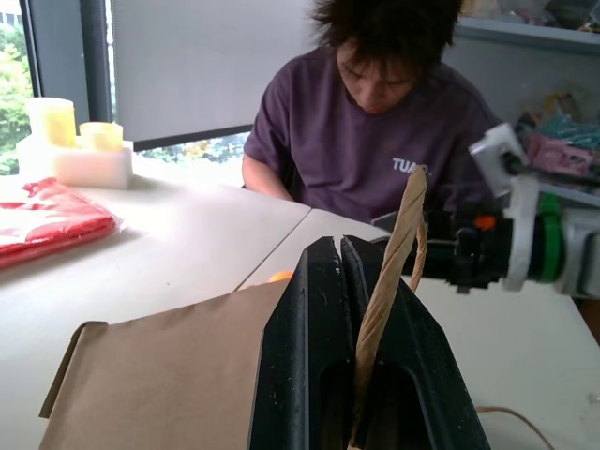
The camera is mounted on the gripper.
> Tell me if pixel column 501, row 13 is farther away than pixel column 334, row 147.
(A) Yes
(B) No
A
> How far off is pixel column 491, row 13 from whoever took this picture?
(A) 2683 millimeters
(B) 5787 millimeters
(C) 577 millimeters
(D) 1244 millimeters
D
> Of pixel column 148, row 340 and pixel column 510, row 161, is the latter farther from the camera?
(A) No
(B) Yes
B
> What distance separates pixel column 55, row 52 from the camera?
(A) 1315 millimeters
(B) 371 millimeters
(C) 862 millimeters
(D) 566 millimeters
C
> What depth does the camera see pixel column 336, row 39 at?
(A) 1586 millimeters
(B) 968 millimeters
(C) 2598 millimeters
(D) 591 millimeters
D
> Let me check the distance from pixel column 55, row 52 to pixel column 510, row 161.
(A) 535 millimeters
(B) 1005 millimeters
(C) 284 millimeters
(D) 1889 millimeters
B
